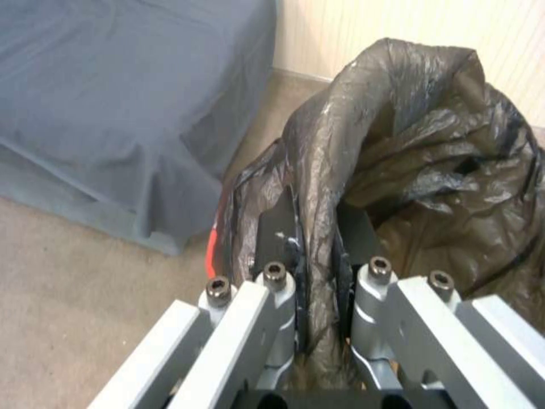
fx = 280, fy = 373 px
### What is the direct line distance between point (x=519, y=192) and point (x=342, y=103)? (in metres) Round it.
0.17 m or so.

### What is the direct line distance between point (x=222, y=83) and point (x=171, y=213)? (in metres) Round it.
0.22 m or so.

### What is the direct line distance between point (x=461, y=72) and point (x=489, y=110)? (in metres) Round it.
0.04 m or so.

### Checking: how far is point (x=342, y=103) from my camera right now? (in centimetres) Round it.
I'd estimate 12 cm.

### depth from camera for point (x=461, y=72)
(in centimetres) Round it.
Its depth is about 17 cm.

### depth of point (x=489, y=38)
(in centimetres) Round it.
Depth: 91 cm.

